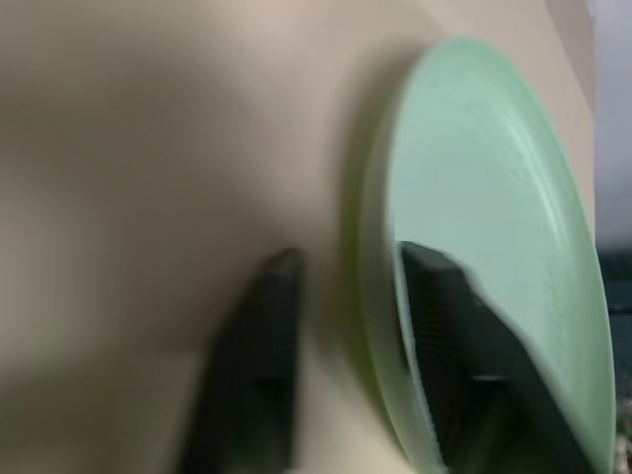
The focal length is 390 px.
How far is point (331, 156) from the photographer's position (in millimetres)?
121

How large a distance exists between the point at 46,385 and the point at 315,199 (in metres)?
0.075

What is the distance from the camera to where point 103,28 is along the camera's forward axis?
0.081 m

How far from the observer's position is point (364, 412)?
10.4 cm

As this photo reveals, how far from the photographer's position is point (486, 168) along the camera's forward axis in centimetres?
18.1

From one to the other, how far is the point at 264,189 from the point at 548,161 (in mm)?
179

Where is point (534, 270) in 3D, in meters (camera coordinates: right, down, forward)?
(0.114, 0.017, 0.198)

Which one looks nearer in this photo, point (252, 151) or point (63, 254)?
point (63, 254)

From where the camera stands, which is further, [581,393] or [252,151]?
[581,393]

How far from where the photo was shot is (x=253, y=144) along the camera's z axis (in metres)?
0.102

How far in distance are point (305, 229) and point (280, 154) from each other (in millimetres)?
22

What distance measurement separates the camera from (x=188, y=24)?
94 millimetres

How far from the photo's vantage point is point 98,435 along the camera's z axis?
0.244 ft

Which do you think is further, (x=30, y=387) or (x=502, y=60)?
(x=502, y=60)

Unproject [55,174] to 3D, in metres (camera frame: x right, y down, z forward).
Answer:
(-0.049, -0.012, 0.073)

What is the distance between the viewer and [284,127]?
110 millimetres

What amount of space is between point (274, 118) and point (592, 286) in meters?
0.209

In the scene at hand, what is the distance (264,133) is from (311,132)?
0.058 ft

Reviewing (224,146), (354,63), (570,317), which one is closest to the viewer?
(224,146)

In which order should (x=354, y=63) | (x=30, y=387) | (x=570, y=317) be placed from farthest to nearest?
(x=570, y=317) > (x=354, y=63) > (x=30, y=387)

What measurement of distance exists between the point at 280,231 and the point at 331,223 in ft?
0.061

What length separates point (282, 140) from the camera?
0.356 ft

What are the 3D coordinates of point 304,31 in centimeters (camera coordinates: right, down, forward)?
(-0.2, -6.4, 12.0)
